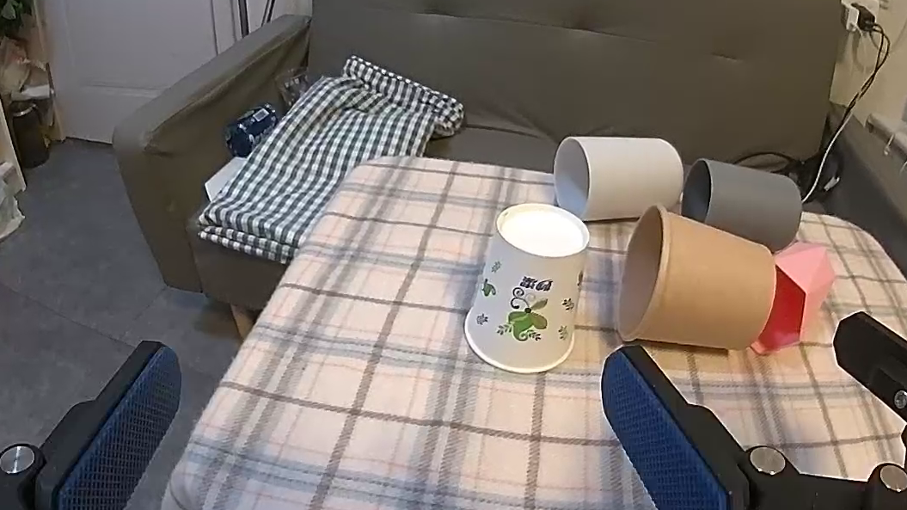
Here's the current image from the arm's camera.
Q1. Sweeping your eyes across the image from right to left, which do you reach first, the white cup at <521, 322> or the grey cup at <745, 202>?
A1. the grey cup

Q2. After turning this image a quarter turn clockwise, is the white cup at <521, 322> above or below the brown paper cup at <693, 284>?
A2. above

